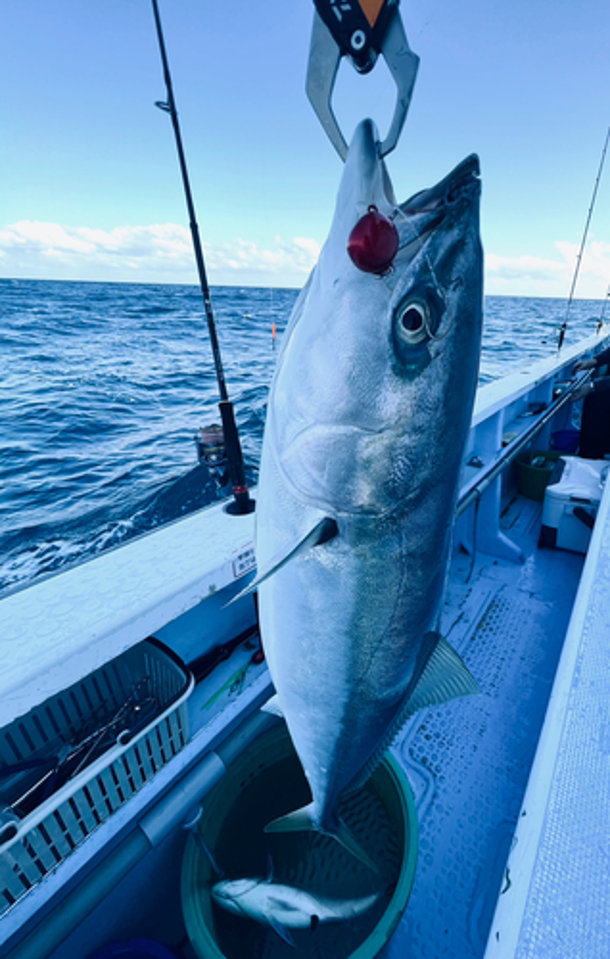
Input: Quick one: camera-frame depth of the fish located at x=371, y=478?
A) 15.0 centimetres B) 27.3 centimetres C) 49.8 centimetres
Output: C)
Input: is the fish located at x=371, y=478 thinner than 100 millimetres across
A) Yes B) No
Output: B)
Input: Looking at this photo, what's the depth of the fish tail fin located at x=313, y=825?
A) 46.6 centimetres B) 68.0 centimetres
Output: B)
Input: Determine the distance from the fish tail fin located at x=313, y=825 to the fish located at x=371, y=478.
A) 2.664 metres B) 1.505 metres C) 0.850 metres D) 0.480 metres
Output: D)
